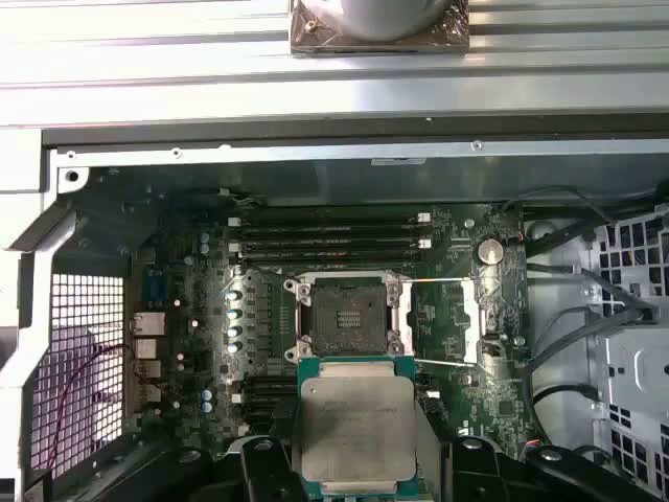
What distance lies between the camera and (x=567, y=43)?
1.196 ft

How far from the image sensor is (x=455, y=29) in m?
0.36

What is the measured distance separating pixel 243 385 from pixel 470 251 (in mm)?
207

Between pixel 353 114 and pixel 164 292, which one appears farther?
pixel 353 114

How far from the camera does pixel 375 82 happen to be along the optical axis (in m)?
0.37

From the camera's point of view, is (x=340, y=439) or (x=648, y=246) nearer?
(x=340, y=439)

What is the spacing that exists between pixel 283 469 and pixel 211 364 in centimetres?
25.4

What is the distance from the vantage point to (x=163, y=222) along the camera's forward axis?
34.1 centimetres

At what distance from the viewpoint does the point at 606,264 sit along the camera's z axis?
327mm

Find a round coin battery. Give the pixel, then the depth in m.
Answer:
(487,251), 0.328 m

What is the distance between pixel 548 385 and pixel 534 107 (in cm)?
22.8

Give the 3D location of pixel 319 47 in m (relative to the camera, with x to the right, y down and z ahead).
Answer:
(-0.011, -0.183, 0.363)

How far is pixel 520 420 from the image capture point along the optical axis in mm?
322

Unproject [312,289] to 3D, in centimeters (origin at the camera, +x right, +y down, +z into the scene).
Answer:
(-1.6, 2.7, 33.0)

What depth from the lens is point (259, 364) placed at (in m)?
0.33

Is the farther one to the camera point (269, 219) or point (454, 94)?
point (454, 94)

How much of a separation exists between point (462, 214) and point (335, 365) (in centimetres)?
21.1

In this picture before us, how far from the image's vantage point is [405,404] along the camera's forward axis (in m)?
0.16
